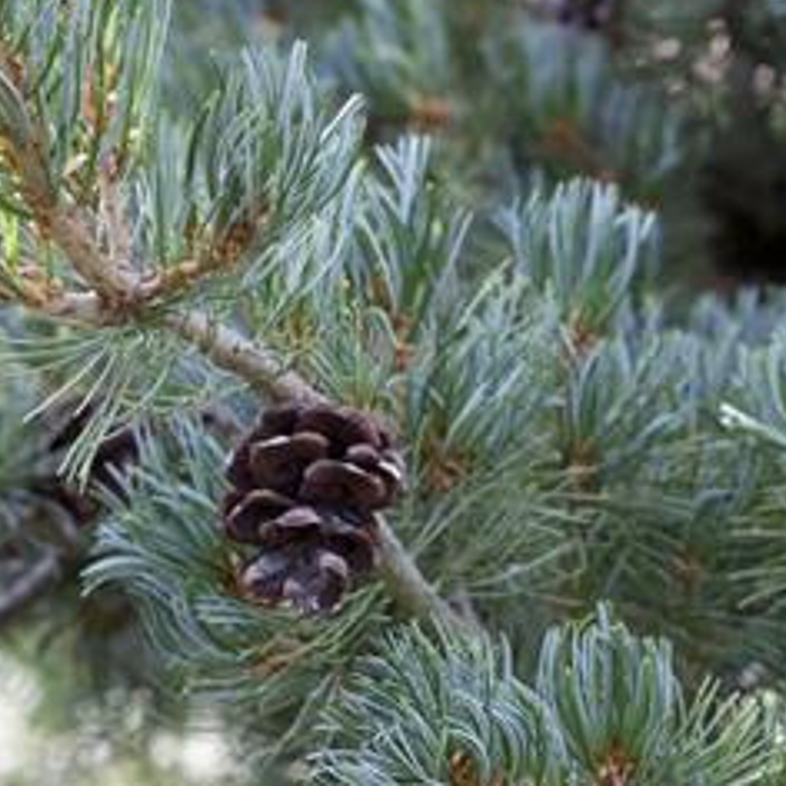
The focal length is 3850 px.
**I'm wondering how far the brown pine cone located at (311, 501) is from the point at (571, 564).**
about 0.17 m

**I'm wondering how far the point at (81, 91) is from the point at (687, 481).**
about 0.29 m

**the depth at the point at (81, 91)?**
about 1.06 m

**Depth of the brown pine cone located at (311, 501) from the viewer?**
about 1.10 m

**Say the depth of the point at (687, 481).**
about 1.26 m

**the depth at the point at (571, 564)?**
about 1.25 m

